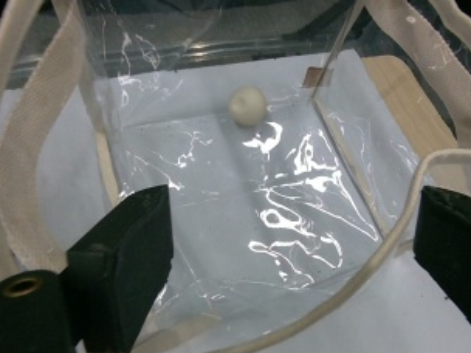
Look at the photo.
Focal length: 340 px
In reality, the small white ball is 1.7 inches wide.
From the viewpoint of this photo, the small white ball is 14.8 inches away.
